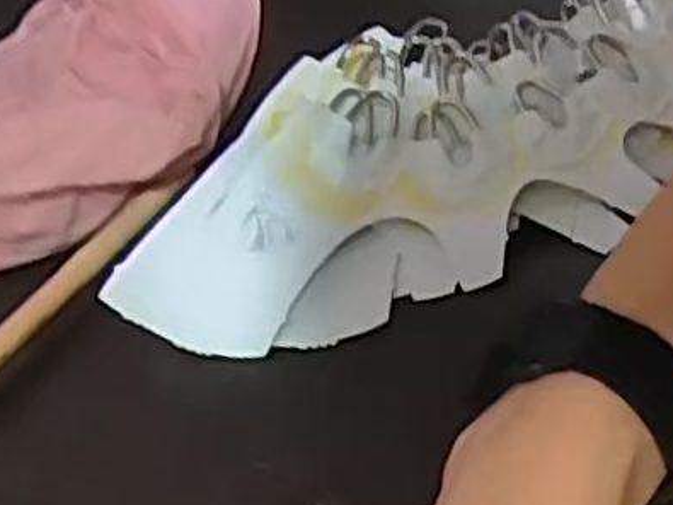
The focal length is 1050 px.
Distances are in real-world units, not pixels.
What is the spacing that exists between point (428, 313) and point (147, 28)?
16.6 cm

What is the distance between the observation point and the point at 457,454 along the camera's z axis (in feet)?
0.84

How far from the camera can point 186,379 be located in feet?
1.16

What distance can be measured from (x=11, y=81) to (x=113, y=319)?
0.14 metres

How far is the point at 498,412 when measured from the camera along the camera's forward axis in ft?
0.84

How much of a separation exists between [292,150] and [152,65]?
83 mm

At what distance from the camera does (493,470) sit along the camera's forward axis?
0.24 m

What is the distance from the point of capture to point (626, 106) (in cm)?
36.8

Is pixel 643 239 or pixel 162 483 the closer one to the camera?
pixel 643 239

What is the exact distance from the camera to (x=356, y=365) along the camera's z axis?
0.34 m

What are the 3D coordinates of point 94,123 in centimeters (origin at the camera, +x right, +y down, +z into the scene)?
(-7.9, -4.2, 37.8)

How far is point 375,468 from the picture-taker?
12.42 inches

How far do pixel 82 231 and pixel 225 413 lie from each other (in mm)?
97

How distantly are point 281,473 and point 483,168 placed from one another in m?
0.12

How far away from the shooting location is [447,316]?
351 millimetres

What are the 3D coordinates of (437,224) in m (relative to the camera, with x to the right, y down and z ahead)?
(0.035, -0.010, 0.364)

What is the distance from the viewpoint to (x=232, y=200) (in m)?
0.36

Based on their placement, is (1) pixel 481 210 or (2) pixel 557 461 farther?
(1) pixel 481 210

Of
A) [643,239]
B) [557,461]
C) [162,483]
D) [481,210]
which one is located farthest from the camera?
[481,210]

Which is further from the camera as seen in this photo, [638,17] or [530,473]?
[638,17]

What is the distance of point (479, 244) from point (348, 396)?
6.8cm

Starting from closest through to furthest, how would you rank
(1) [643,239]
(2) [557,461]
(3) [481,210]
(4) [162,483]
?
(2) [557,461]
(1) [643,239]
(4) [162,483]
(3) [481,210]

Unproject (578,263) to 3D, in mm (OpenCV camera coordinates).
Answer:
(82, 3, 354)
